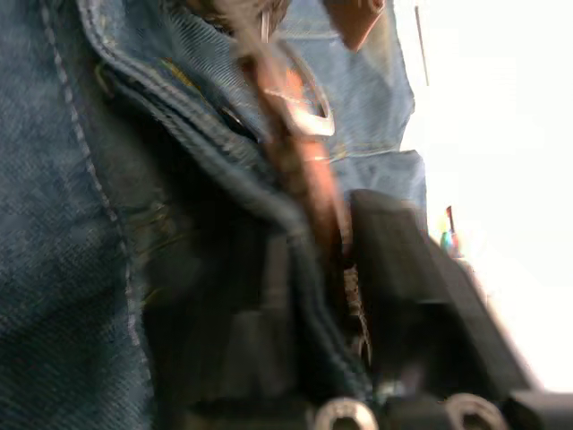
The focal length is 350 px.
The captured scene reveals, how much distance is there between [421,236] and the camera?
67 mm

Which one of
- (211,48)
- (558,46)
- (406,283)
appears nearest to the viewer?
(406,283)

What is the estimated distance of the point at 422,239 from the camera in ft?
0.216

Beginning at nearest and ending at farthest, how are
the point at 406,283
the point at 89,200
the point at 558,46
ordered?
1. the point at 406,283
2. the point at 89,200
3. the point at 558,46

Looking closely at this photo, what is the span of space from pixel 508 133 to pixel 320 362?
702 millimetres

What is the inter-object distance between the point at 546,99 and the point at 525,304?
37.8 cm

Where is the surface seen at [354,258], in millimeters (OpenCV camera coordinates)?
(14, 10, 73)

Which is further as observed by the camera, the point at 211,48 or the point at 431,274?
the point at 211,48

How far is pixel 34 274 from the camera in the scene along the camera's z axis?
71 mm

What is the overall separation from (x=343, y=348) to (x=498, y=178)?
2.307 ft

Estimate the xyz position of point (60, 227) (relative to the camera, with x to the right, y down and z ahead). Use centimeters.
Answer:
(-4.9, 0.3, 7.6)

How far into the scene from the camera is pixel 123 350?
0.252 ft

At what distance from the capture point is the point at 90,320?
75mm

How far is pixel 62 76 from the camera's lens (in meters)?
0.080

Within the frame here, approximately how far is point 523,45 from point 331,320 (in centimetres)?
70.7

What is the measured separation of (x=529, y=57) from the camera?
1.908 ft

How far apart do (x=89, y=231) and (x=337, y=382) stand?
0.062m

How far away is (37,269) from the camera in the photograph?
0.072 meters

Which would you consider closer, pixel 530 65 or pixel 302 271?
pixel 302 271

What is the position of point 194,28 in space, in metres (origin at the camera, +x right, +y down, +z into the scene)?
(-0.030, -0.061, 0.116)

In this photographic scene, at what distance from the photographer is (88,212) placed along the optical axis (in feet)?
0.261

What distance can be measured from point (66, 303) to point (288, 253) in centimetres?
4.9
